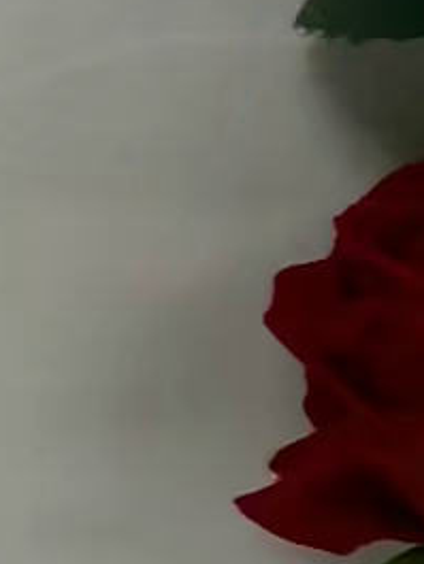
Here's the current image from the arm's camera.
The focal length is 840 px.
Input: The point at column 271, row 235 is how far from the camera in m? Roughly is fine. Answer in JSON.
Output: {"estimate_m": 0.17}
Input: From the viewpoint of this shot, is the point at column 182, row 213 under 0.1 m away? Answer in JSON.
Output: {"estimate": false}
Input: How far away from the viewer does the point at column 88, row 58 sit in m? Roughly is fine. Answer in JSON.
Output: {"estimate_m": 0.18}
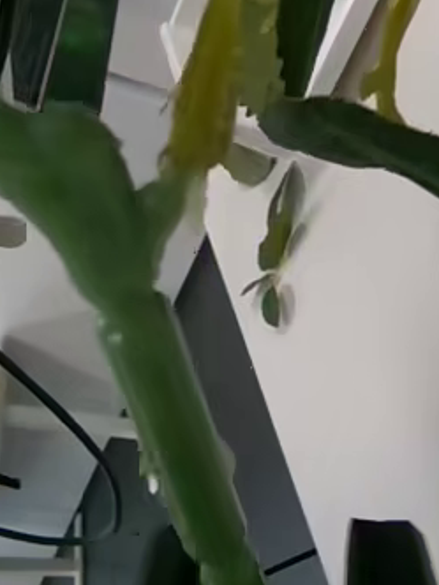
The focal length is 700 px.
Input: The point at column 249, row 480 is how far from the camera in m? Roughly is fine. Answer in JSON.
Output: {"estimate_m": 2.33}
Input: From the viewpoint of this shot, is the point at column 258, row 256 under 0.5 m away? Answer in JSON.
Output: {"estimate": false}
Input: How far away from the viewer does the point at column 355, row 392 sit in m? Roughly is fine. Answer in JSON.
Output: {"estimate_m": 0.51}
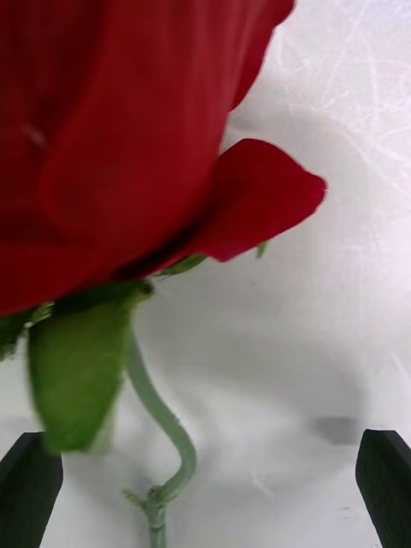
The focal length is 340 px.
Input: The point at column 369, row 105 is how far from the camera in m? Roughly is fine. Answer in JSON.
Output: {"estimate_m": 0.08}
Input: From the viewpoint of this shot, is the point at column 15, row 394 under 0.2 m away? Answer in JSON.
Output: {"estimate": true}
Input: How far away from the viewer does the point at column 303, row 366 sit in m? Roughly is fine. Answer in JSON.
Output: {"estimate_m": 0.10}
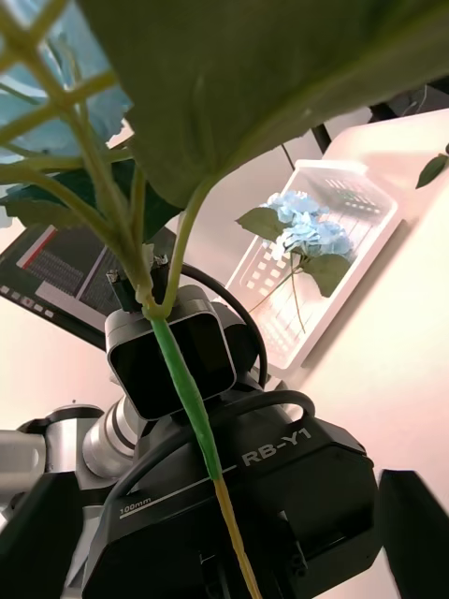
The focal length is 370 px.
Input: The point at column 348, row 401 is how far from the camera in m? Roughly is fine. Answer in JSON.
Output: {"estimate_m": 0.53}
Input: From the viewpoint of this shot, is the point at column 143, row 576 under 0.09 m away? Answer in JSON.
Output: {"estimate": false}
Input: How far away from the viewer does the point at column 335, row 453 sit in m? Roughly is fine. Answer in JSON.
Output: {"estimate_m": 0.14}
